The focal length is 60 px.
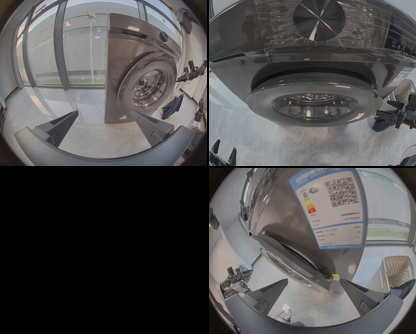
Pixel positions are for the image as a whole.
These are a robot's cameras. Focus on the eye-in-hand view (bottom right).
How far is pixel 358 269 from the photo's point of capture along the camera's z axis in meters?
0.522

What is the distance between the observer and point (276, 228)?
10.2 cm

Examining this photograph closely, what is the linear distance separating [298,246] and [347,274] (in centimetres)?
14.3

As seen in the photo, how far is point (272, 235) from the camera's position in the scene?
0.415ft

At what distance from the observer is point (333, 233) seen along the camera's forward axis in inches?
2.68

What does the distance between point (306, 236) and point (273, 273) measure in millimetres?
1412

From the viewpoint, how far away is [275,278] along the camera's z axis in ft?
3.018

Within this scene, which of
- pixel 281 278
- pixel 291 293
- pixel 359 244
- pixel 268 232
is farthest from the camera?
pixel 281 278

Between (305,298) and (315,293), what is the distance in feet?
0.442

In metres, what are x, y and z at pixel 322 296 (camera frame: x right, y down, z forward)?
(0.105, 0.479, 0.479)

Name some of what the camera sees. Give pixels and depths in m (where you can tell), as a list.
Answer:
- energy label (334,207): 0.046 m
- basket (396,271)

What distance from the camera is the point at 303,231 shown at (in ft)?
0.279

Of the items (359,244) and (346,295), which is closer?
(359,244)

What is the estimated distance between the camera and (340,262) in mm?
102

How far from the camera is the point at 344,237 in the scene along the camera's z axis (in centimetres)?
6.6

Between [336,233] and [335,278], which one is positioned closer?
[336,233]

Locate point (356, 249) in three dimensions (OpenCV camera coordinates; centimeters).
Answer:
(6.5, -0.2, 6.9)

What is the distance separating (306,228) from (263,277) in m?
1.754
